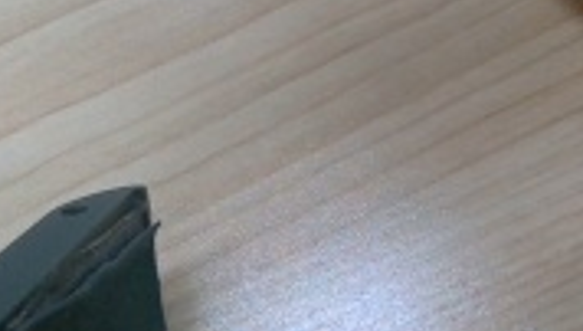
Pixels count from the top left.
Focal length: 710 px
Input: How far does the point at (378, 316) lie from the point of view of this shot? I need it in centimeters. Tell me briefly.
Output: Depth: 10.6 centimetres.
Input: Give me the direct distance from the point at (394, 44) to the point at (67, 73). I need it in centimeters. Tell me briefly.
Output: 5.9 centimetres
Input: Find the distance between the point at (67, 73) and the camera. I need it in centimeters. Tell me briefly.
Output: About 13.7 centimetres from the camera.
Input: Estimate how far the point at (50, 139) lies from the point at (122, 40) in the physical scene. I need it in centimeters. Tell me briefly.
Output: Around 2.3 centimetres.
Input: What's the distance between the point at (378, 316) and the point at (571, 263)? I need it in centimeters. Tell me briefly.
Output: About 3.2 centimetres apart.
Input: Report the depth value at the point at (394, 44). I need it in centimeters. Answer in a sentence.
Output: It's roughly 13.3 centimetres from the lens.
